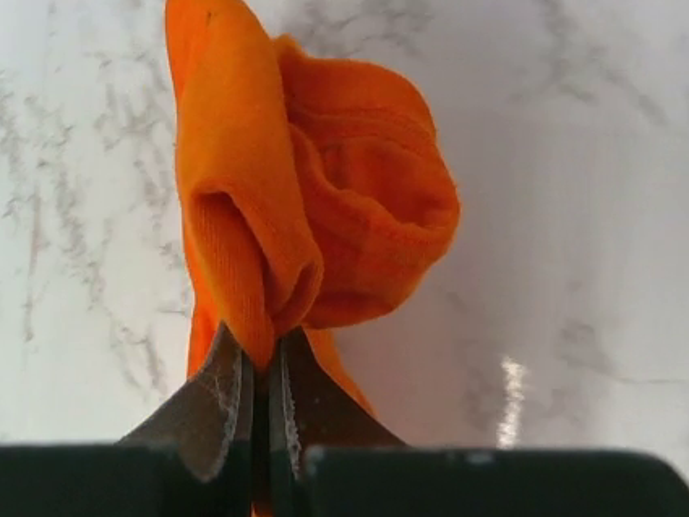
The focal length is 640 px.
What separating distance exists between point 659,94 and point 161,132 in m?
0.221

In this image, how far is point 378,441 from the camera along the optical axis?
80mm

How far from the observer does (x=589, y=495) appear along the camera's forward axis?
0.034 meters

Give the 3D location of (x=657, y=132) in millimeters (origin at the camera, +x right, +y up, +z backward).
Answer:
(125, 51, -269)

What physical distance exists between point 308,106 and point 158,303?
7.05 inches

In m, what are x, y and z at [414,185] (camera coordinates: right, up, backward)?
(0.017, 0.019, -0.166)

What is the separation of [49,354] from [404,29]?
24.5 centimetres

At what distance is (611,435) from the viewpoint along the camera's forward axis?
280mm

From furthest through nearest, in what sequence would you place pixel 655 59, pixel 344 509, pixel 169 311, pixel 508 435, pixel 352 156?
1. pixel 169 311
2. pixel 508 435
3. pixel 655 59
4. pixel 352 156
5. pixel 344 509

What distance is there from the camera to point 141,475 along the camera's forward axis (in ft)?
0.111

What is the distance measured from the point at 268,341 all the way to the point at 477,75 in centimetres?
19.9

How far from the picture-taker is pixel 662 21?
26.5cm

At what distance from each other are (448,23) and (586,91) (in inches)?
2.53

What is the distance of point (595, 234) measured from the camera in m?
0.276

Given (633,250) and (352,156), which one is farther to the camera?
(633,250)

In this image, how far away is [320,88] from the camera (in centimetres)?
17.4

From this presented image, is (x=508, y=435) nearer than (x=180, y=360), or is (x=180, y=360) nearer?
(x=508, y=435)

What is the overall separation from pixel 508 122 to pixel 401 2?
0.234ft

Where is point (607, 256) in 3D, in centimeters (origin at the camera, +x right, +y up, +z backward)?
(10.8, 0.1, -27.5)

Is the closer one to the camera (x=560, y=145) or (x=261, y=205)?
(x=261, y=205)

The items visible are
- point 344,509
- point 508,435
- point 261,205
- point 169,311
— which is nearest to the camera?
point 344,509

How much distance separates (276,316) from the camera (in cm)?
12.8

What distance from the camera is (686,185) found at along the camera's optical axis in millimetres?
268
